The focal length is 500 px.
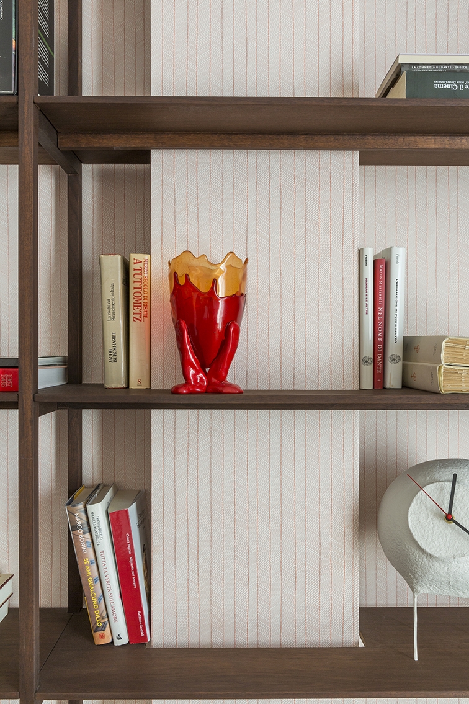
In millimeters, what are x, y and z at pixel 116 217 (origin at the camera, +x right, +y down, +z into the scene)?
(-269, -307, 1146)

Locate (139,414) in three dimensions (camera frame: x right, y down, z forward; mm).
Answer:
(-219, 144, 1160)

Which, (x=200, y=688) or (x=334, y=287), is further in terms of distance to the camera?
(x=334, y=287)

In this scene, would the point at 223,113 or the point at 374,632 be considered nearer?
the point at 223,113

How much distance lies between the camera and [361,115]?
0.90 meters

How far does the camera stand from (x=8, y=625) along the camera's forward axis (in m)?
1.06

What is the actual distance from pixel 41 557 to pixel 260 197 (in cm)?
94

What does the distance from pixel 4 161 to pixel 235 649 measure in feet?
3.74

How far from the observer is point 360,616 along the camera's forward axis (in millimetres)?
1113

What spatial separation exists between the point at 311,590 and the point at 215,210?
80cm

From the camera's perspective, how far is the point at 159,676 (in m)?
0.89

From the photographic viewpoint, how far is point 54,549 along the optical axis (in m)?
1.16

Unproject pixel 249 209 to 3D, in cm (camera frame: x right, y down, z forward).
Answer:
(3, -29, 102)

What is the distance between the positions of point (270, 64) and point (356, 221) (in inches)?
14.2

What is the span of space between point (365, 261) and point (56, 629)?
3.24 feet

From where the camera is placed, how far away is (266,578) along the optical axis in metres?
1.02

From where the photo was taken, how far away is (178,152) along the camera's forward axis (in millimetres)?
1015

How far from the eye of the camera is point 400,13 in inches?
45.9

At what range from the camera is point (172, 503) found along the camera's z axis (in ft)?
3.33

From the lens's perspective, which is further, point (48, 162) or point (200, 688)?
point (48, 162)

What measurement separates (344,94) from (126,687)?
3.88 feet
